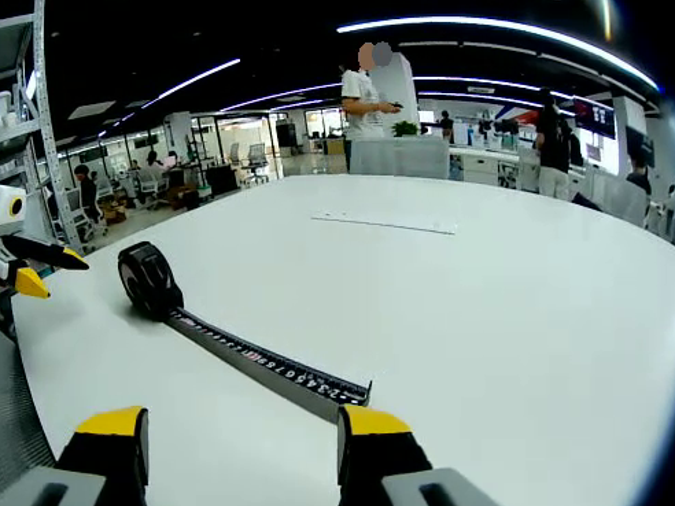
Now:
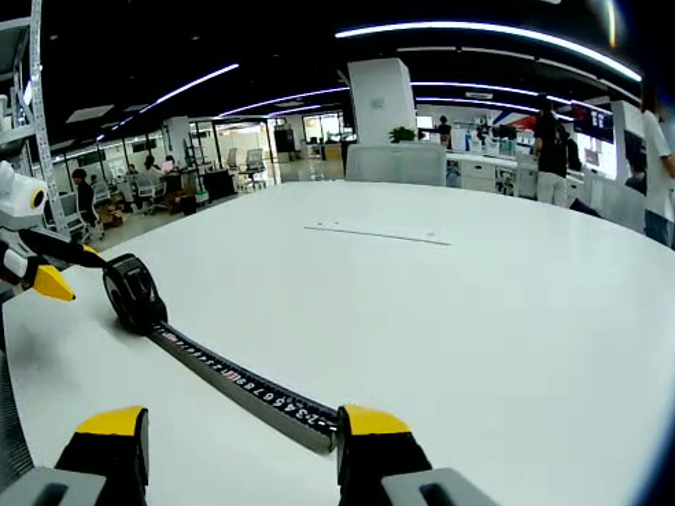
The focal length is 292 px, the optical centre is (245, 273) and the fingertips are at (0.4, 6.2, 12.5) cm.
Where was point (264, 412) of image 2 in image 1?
[285, 388]
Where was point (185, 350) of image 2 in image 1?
[204, 334]
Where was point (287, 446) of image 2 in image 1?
[309, 421]
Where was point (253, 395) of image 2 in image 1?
[274, 373]
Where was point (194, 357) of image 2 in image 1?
[213, 340]
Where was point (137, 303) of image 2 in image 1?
[154, 290]
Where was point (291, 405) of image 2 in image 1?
[312, 381]
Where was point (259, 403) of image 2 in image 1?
[281, 380]
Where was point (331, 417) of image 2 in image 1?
[352, 391]
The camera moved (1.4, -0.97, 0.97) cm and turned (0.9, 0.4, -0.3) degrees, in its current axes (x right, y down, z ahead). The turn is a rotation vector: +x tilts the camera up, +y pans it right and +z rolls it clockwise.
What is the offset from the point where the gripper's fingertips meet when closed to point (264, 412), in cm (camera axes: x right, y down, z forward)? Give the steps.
In image 1: (285, 388)
Lens distortion: small
Without the rotation = (285, 388) rotated by (-0.9, -0.4, 0.3) degrees = (283, 393)
Disparity in x = 283 - 264 = 19 px
Pixels from centre = 283 - 245 = 38 px
Depth = (focal length * move right - pixels from centre * move ahead) / disparity = (292 * 1.4 - 38 * 0.97) / 19 = (408.8 - 36.86) / 19 = 371.94 / 19 = 19.6 cm
Right of the camera ~ 1.4 cm
Down from the camera ~ 10.1 cm
Offset = (right, down, depth) - fingertips = (1.4, 10.1, 19.6) - (0.4, 6.2, 12.5) = (1.0, 3.9, 7.1) cm
Would closing now pinch that exact spot? no
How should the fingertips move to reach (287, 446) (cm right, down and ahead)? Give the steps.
In image 1: (309, 421)
Lens distortion: noticeable, but triangulation still works here
Without the rotation = (309, 421) rotated by (-0.9, -0.4, 0.3) degrees = (307, 427)
Disparity in x = 307 - 287 = 20 px
Pixels from centre = 307 - 245 = 62 px
Depth = (focal length * move right - pixels from centre * move ahead) / disparity = (292 * 1.4 - 62 * 0.97) / 20 = (408.8 - 60.14) / 20 = 348.66 / 20 = 17.4 cm
Right of the camera ~ 2.9 cm
Down from the camera ~ 11.9 cm
Offset = (right, down, depth) - fingertips = (2.9, 11.9, 17.4) - (0.4, 6.2, 12.5) = (2.5, 5.7, 4.9) cm
Would closing now pinch that exact spot? no
